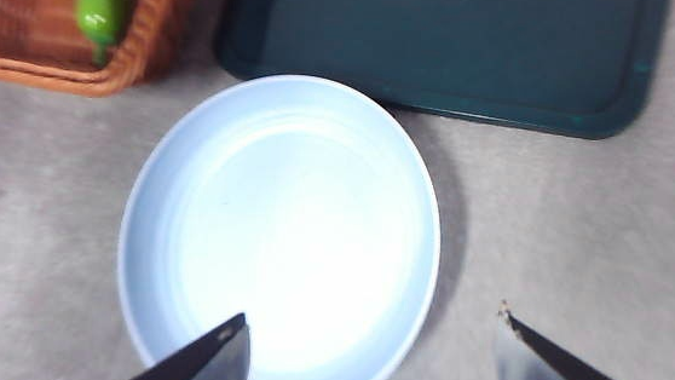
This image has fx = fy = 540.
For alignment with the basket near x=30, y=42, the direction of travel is left.
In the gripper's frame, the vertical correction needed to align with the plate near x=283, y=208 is 39 mm down.
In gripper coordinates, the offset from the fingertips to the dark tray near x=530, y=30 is 85 mm to the right, 61 mm up and 211 mm forward.
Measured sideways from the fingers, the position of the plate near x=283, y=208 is 54 mm to the left.
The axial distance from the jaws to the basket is 307 mm.
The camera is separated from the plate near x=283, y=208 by 328 mm.
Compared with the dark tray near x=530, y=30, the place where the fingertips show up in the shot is lower.
